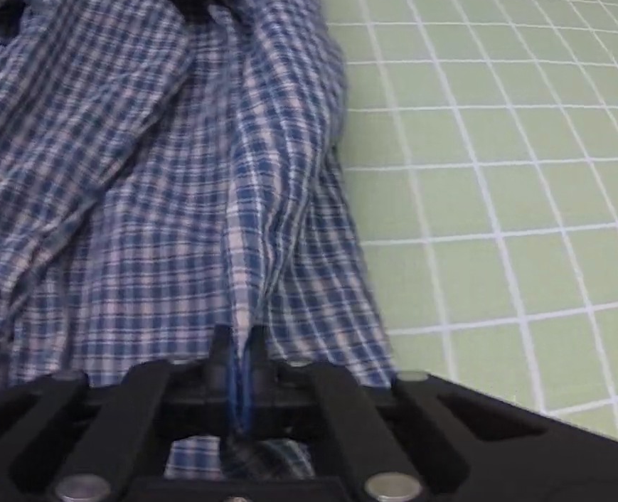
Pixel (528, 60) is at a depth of 13 inches.
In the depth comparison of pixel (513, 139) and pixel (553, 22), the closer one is pixel (513, 139).
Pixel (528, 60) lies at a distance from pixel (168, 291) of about 11 inches.
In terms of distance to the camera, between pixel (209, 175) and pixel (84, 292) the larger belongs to pixel (209, 175).
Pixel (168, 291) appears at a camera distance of 9 inches.
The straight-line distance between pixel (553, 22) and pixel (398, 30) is 5 inches.
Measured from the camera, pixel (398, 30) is 14 inches away.
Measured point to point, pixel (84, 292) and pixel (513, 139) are 10 inches apart.
